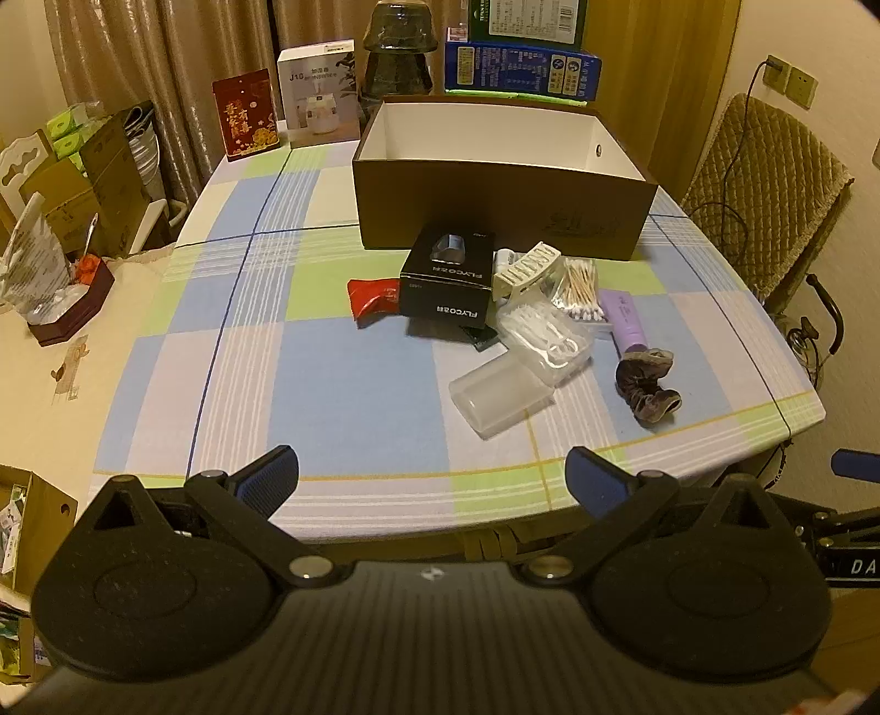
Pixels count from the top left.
1. The brown scrunchie and the cream hair clip: which one is nearer to the camera?
A. the cream hair clip
B. the brown scrunchie
B.
2. The purple tube and the dark vase: which one is nearer to the camera?
A. the purple tube
B. the dark vase
A.
3. The black Flyco box at pixel (449, 280) and the open brown box at pixel (506, 215): which one is nearer to the camera?
A. the black Flyco box
B. the open brown box
A.
4. The black Flyco box at pixel (449, 280) width?
A. 1.4 cm
B. 7.8 cm
C. 4.4 cm
D. 2.5 cm
B.
